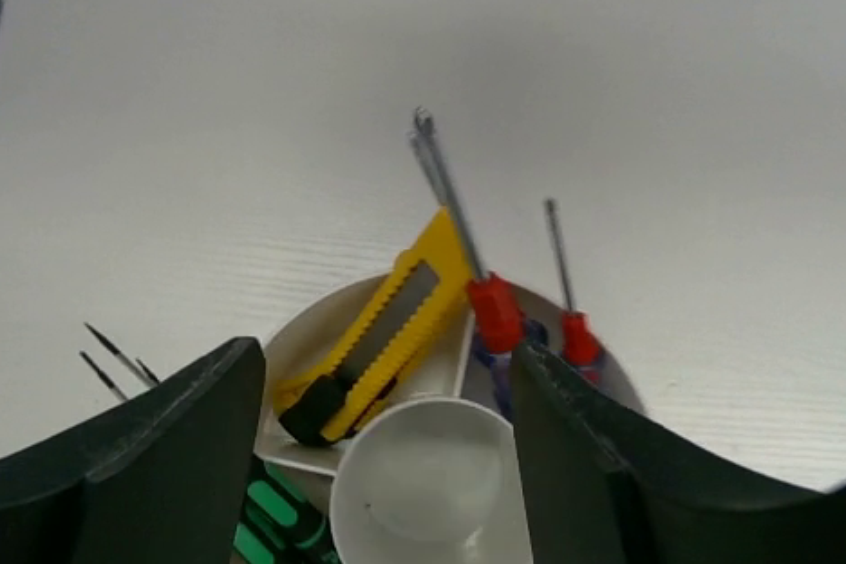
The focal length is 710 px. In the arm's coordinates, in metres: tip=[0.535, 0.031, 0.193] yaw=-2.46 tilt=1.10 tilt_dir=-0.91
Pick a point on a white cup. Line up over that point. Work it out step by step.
White cup: at (427, 517)
Going straight down, the gripper lands at: (385, 382)
Offset right in the image ≈ 0.013 m
Offset up in the image ≈ -0.041 m
Image right, in the arm's axes = (cos(yaw), sin(yaw)) = (cos(-2.46), sin(-2.46)) = (-0.777, -0.630)
Image up, in the arm's axes = (-sin(yaw), cos(yaw)) = (0.630, -0.777)
Move = offset right × image right + offset up × image up = 0.013 × (-0.777, -0.630) + (-0.041) × (0.630, -0.777) = (-0.036, 0.024) m
Target = tip + move = (0.535, 0.031) + (-0.036, 0.024) = (0.499, 0.055) m
Distance to move = √((-0.036)² + 0.024²) = 0.043 m
Lined up already (within 0.02 m)? 0.043 ≥ 0.02, so no
